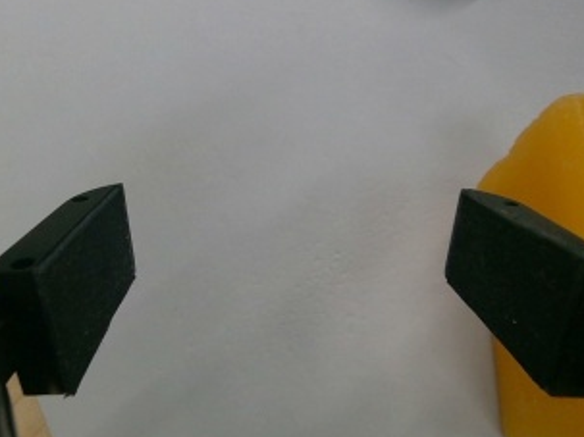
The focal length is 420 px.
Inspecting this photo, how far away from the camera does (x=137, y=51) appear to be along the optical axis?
22.4 centimetres

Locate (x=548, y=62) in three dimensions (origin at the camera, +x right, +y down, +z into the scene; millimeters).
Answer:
(137, -84, 234)

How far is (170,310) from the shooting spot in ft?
0.55

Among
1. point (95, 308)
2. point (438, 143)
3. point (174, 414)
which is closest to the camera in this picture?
point (95, 308)

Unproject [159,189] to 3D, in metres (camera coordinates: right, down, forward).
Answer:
(-0.062, -0.013, 0.191)

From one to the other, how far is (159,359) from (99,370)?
23mm

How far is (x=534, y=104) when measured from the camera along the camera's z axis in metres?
0.22

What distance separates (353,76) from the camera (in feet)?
0.74

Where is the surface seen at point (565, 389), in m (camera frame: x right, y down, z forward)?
(0.048, 0.030, 0.077)

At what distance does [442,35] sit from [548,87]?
62 millimetres

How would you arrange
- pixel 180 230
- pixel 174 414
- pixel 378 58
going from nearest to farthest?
pixel 174 414 → pixel 180 230 → pixel 378 58

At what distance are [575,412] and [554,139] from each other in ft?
0.27

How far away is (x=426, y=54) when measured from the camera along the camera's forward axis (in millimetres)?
234

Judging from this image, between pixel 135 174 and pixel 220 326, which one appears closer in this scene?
pixel 220 326

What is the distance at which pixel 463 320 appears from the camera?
176mm

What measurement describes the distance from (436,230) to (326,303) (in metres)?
0.06

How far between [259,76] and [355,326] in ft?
0.45

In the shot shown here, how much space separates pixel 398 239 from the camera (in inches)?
7.43

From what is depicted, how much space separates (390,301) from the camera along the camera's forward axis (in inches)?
6.97

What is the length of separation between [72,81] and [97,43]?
2.9 centimetres

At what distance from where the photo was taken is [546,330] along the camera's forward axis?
0.08 m

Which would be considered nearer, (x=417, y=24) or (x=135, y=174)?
(x=135, y=174)

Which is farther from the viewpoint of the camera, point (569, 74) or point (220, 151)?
point (569, 74)
